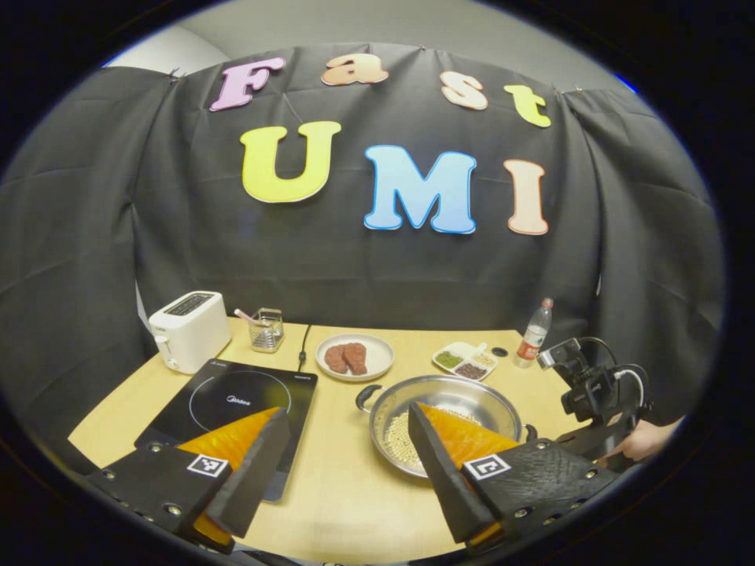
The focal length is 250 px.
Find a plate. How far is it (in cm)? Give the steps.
Position in the image: (377, 348)
Endpoints: (316, 357), (394, 357)
Span in pixels = 394 - 316 = 78 px
Physical span ≈ 22.4 cm
Depth = focal length * physical span / span in pixels = 250 * 22.4 / 78 = 71.8 cm
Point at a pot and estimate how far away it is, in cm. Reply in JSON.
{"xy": [451, 394], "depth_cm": 49.9}
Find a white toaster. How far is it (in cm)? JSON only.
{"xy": [189, 325], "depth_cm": 52.0}
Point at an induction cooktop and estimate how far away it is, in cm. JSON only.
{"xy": [230, 390], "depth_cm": 45.7}
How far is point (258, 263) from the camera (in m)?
0.851
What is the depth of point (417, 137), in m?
0.700
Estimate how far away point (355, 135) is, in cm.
70.5
